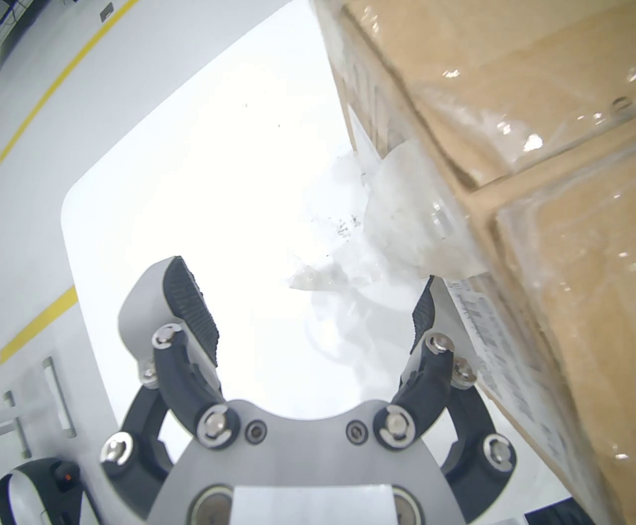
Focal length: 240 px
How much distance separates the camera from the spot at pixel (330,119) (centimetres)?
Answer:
It's 24.7 centimetres away.
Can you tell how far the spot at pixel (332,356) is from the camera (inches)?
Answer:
It's about 9.3 inches away.
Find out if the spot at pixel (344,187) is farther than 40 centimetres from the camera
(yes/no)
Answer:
no
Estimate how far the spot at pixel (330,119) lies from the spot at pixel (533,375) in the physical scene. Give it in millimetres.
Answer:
I'd say 263 millimetres.
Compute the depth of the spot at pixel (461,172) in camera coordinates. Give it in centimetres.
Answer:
Looks like 6.7 centimetres.
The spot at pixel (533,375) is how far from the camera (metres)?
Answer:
It's 0.072 metres away.
